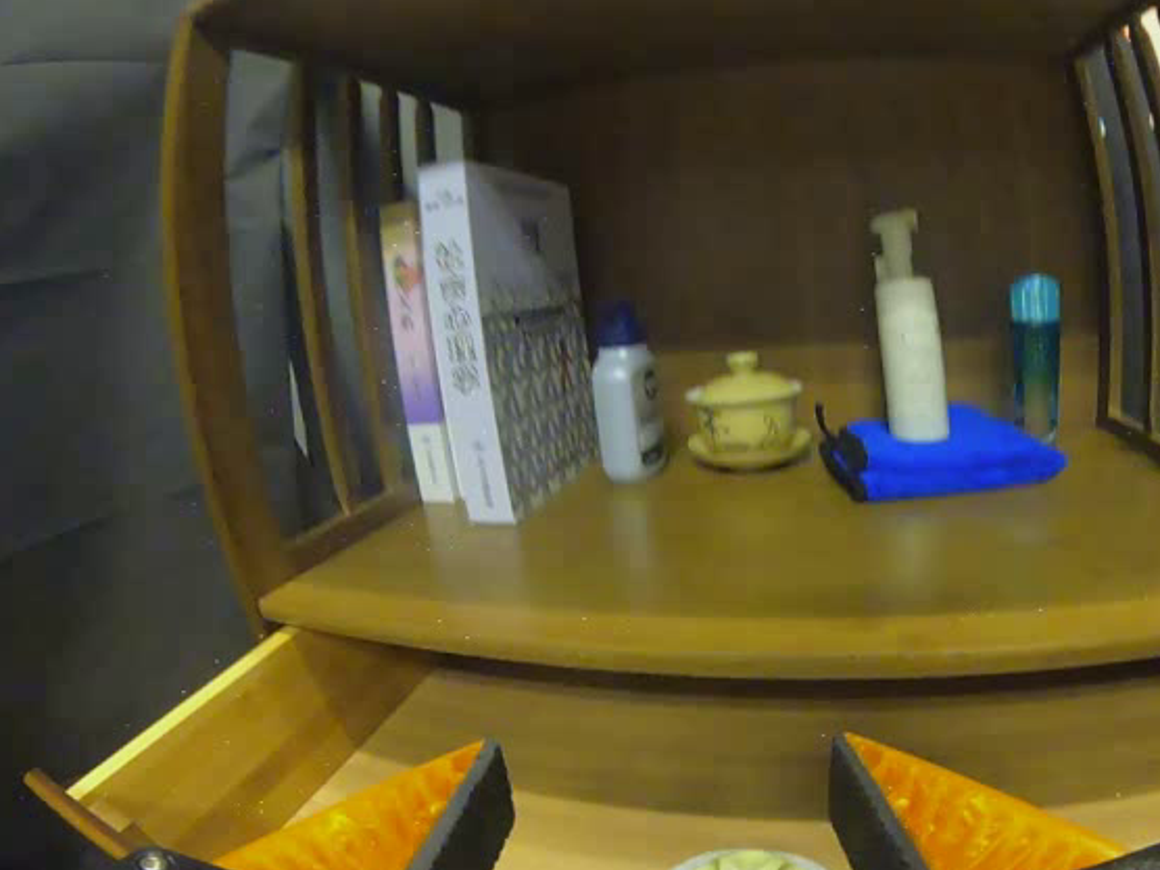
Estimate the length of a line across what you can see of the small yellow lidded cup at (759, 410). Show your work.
Real size: about 7.5 cm
Edge pixels: (687, 414), (800, 409)
Size in the image = sqrt((800 - 687)^2 + (414 - 409)^2) = 113 px
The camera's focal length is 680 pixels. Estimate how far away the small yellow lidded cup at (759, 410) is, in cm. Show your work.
Depth = focal length * real size / size in the image = 680 * 7.5 / 113 = 45.1 cm
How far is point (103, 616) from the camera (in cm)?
60.0
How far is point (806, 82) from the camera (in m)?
0.469
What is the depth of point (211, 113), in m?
0.250
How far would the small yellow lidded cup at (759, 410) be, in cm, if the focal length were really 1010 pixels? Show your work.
Depth = focal length * real size / size in the image = 1010 * 7.5 / 113 = 67.0 cm
